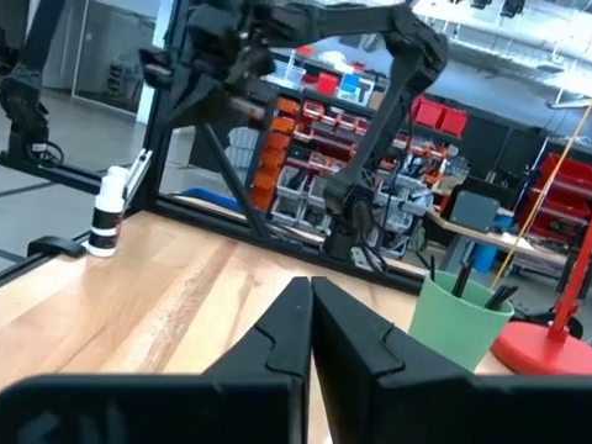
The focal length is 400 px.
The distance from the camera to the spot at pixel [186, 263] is 0.55 m.
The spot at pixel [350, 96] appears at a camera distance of 2.19 m.
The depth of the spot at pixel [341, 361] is 0.08 m.
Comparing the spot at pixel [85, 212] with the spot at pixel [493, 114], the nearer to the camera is the spot at pixel [85, 212].
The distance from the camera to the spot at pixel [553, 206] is 3.73 m.
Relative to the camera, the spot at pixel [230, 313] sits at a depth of 0.46 m.
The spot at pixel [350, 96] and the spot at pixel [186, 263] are 1.85 m apart.
